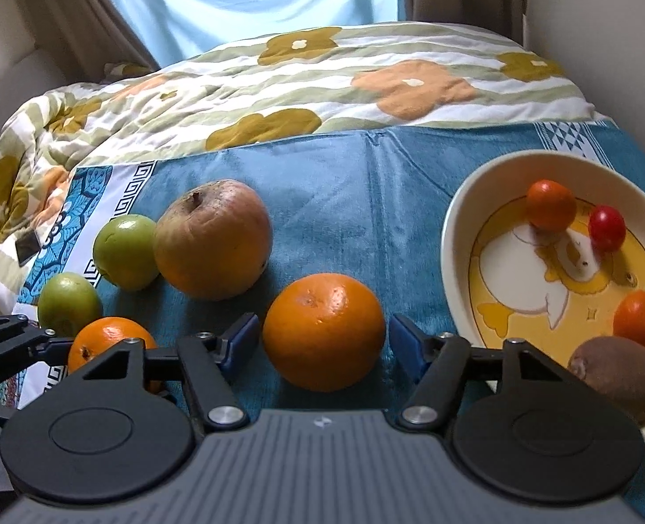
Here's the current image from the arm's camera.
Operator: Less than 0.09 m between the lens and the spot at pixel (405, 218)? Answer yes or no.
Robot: No
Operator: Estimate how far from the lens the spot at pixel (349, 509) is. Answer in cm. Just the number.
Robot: 3.7
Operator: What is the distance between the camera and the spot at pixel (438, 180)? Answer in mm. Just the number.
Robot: 236
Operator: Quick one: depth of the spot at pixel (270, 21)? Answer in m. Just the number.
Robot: 1.177
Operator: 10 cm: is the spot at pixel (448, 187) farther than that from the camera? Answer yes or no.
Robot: Yes
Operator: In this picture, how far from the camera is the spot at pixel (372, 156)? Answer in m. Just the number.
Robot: 0.263
